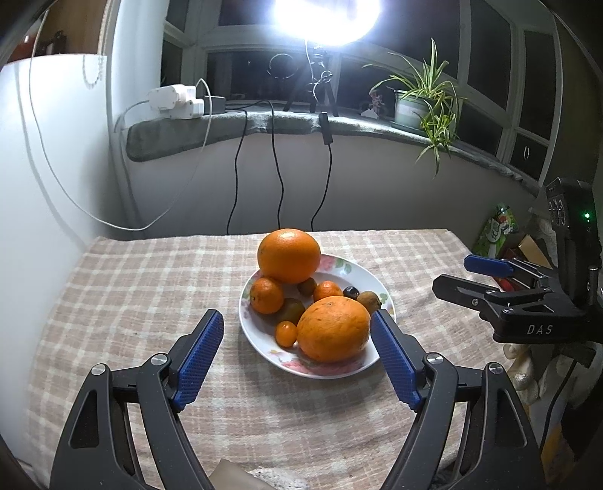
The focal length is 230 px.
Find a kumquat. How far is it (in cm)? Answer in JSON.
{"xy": [285, 333], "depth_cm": 22.3}
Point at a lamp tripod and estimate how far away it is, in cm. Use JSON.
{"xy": [317, 93], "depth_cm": 42.0}
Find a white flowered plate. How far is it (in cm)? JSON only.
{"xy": [339, 371], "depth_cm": 19.0}
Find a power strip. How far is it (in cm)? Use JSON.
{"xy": [177, 102], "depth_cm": 33.2}
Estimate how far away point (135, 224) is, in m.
0.499
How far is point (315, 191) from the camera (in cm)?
51.6
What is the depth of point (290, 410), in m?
0.179
